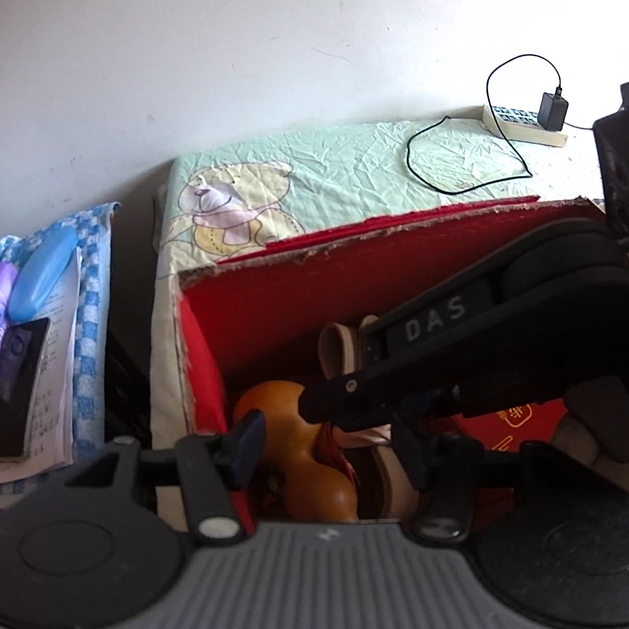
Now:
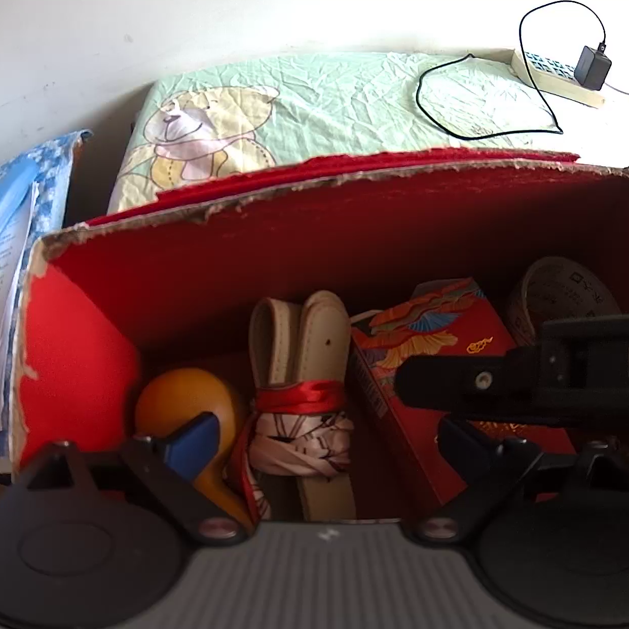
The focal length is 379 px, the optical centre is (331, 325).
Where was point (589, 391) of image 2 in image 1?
on the gripper
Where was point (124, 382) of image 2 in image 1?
[221, 395]
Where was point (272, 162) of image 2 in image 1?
[299, 227]
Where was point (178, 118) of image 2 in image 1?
[208, 192]
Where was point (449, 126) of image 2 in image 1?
[438, 184]
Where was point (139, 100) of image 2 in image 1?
[161, 175]
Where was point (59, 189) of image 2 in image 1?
[103, 255]
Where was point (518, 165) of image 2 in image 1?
[497, 210]
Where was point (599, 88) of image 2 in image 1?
[560, 128]
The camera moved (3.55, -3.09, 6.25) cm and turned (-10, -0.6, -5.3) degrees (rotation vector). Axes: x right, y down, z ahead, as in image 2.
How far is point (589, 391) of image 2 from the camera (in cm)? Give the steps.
Same point in image 1: it moves with the camera, so can't triangulate
Depth ≈ 5.8 cm
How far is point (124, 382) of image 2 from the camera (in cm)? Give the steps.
Same point in image 1: (221, 395)
Lens distortion: too large to triangulate
Depth ≈ 16.7 cm
